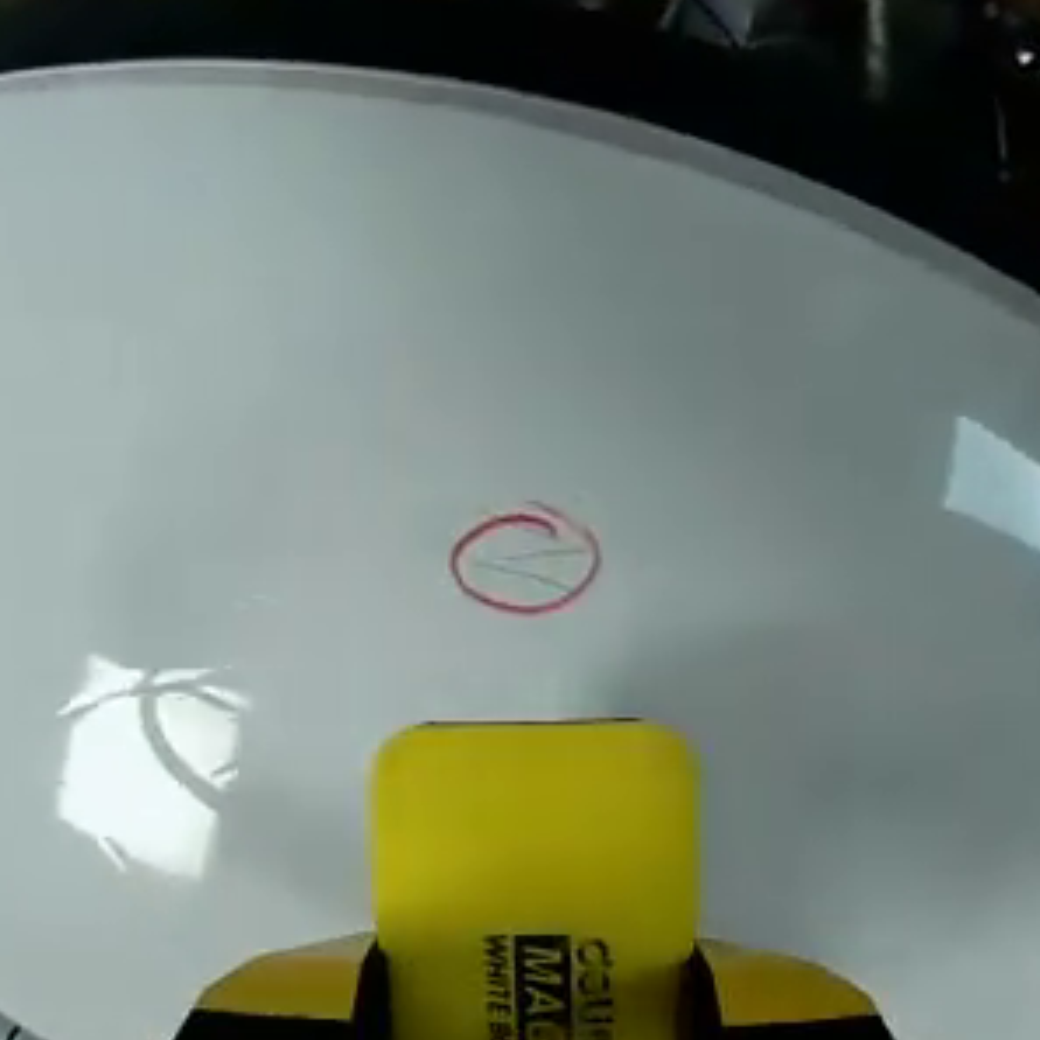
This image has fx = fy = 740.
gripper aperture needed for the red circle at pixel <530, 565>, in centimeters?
Around 4.0 centimeters.

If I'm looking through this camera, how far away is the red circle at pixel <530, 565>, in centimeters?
Around 19.7 centimeters.

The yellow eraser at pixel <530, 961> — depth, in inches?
Around 3.8 inches.

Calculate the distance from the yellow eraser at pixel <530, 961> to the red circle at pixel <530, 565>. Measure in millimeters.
Around 120 millimeters.

